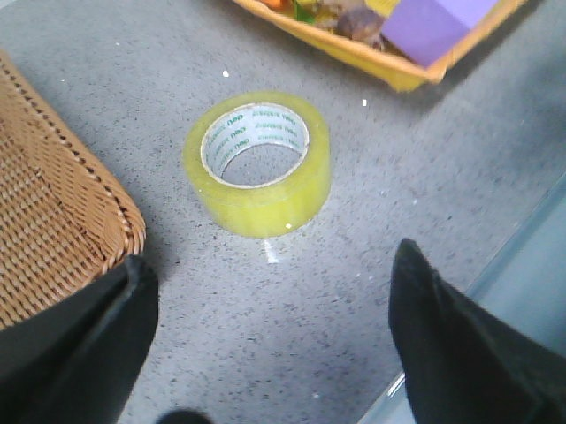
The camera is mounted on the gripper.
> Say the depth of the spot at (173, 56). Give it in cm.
approximately 46.4 cm
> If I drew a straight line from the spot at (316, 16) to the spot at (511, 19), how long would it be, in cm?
approximately 19.1 cm
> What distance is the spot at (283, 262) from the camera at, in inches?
approximately 12.5 in
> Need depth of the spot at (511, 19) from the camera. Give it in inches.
approximately 16.8 in
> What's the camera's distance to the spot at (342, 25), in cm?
approximately 40.3 cm
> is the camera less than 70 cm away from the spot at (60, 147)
yes
